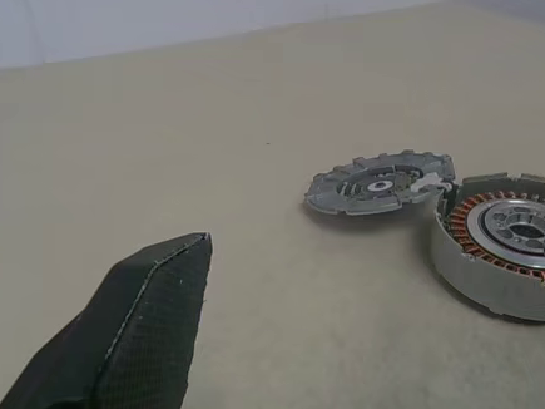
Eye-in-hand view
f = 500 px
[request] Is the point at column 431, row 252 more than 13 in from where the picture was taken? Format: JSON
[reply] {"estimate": false}
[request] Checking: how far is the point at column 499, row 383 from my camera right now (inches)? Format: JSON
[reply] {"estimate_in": 6.8}
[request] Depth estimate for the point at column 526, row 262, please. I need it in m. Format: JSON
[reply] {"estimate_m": 0.189}
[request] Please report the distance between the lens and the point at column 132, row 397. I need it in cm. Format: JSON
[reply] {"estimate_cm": 6.7}
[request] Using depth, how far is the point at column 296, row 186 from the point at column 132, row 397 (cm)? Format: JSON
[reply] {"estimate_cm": 24.5}
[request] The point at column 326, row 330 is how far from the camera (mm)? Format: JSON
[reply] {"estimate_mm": 203}
